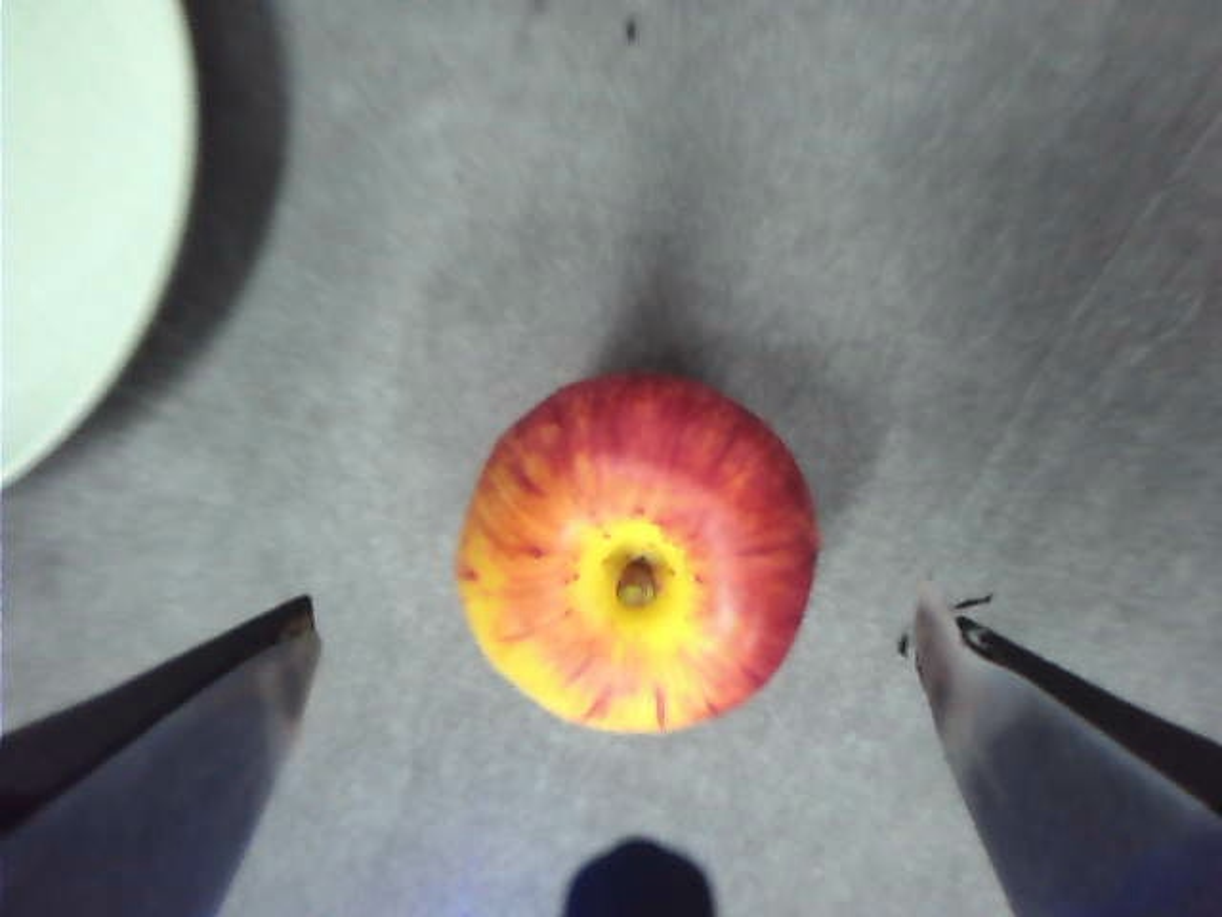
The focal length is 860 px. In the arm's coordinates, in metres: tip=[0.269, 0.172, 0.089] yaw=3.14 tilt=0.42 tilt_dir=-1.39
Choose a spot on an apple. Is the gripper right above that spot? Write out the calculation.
Apple: pixel (638, 553)
Going straight down, the gripper lands at: (634, 603)
Offset right in the picture: about 0.000 m
Offset up in the picture: about 0.010 m
Picture right, in the arm's axes = (cos(yaw), sin(yaw)) = (cos(3.14), sin(3.14)) = (-1.000, 0.002)
Picture up, in the arm's axes = (-sin(yaw), cos(yaw)) = (-0.002, -1.000)
Move = offset right * picture right + offset up * picture up = 0.000 * (-1.000, 0.002) + 0.010 * (-0.002, -1.000) = (0.000, -0.010) m
Target = tip + move = (0.269, 0.172) + (0.000, -0.010) = (0.269, 0.162) m
Distance to move = sqrt(0.000^2 + (-0.010)^2) = 0.010 m
Lined up (within 0.02 m)? 0.010 < 0.02, so yes
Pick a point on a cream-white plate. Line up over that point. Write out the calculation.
Cream-white plate: pixel (100, 71)
Going straight down, the gripper lands at: (634, 603)
Offset right in the picture: about -0.141 m
Offset up in the picture: about 0.126 m
Picture right, in the arm's axes = (cos(yaw), sin(yaw)) = (cos(3.14), sin(3.14)) = (-1.000, 0.002)
Picture up, in the arm's axes = (-sin(yaw), cos(yaw)) = (-0.002, -1.000)
Move = offset right * picture right + offset up * picture up = -0.141 * (-1.000, 0.002) + 0.126 * (-0.002, -1.000) = (0.141, -0.126) m
Target = tip + move = (0.269, 0.172) + (0.141, -0.126) = (0.410, 0.046) m
Distance to move = sqrt(0.141^2 + (-0.126)^2) = 0.189 m
Already lined up (within 0.02 m)? 0.189 >= 0.02, so no
